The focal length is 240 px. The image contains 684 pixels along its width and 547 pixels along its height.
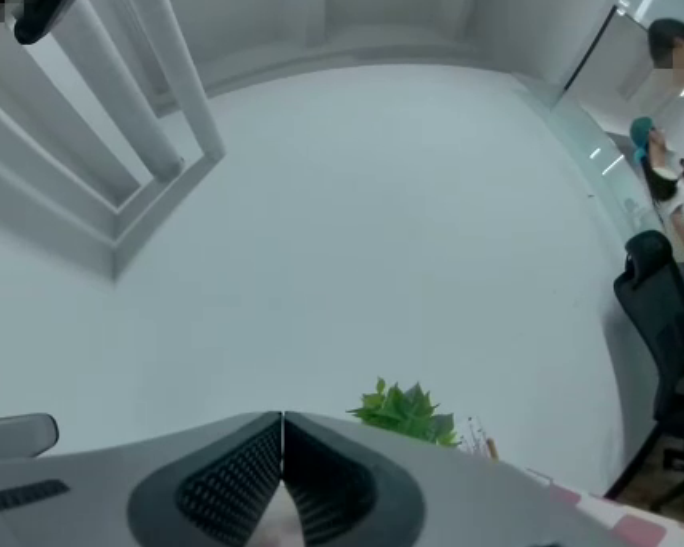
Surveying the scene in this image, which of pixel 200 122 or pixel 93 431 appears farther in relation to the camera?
pixel 200 122

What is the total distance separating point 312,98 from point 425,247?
2.762 ft

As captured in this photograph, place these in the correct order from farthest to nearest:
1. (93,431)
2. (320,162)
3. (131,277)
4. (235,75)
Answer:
(235,75) > (320,162) > (131,277) > (93,431)

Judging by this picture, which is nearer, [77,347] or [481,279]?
[77,347]

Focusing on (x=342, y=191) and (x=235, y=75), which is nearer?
(x=342, y=191)

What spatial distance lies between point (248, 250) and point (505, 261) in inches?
33.35

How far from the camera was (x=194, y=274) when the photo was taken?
0.647 meters

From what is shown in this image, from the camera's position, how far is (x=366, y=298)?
0.686 metres

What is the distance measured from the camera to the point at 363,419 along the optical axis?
505 millimetres

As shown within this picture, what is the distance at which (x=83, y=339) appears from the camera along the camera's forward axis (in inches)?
16.28

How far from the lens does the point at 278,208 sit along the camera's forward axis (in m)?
0.757

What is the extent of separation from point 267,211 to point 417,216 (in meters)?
0.490

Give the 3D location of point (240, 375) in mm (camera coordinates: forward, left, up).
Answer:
(568, 263, -273)

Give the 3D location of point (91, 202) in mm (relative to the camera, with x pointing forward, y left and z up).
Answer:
(558, 866, 285)

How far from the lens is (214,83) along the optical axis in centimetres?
122.0

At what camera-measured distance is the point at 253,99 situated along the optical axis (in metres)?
0.970

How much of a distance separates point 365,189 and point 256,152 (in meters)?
0.435

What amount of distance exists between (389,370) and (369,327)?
0.126 m

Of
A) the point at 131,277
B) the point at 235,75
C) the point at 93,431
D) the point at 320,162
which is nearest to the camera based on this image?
the point at 93,431

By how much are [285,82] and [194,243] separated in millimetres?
968

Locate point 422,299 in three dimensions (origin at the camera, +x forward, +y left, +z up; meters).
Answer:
(0.705, -0.235, -0.074)

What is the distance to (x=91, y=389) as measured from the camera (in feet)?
1.370

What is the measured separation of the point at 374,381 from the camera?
2.004 ft
